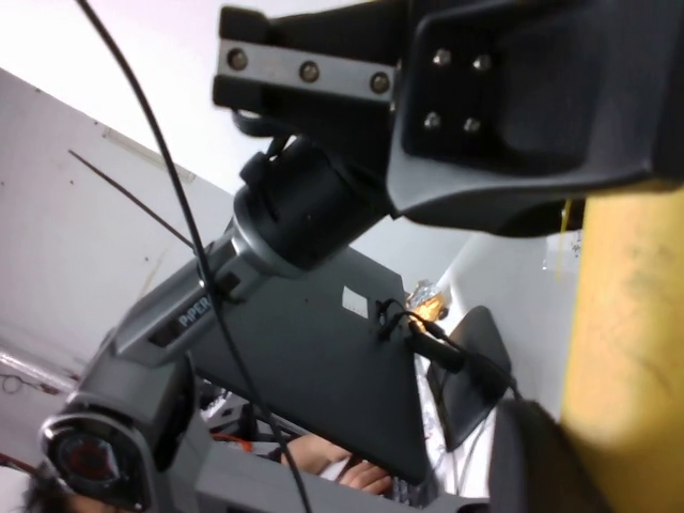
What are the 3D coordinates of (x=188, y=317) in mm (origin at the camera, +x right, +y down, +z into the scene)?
(-79, 25, 339)

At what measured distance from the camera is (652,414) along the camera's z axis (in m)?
0.097

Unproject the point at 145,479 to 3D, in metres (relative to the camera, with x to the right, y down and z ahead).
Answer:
(-0.106, 0.114, 0.357)

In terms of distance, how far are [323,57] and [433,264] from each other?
1143 millimetres

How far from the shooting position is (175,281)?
1.130 feet

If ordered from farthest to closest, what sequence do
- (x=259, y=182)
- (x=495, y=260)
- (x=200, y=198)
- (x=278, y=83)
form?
(x=200, y=198), (x=495, y=260), (x=259, y=182), (x=278, y=83)

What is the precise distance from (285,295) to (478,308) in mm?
362

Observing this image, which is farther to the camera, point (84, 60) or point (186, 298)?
point (84, 60)

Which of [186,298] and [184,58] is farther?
[184,58]

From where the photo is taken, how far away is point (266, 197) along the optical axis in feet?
0.957

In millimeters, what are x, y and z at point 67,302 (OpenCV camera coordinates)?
(-1340, 159, 3218)

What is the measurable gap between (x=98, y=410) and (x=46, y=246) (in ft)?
9.918

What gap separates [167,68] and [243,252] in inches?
31.14

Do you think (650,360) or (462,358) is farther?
(462,358)

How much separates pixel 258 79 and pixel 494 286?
90.6cm

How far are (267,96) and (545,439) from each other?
0.099 metres

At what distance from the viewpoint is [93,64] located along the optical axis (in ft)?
3.503

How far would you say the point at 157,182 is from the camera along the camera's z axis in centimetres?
286.3

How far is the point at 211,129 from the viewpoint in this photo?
104.6 centimetres

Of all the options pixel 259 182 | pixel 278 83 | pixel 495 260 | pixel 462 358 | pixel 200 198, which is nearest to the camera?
pixel 278 83

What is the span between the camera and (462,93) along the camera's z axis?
142 mm

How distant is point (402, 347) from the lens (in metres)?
0.854

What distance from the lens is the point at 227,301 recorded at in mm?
333
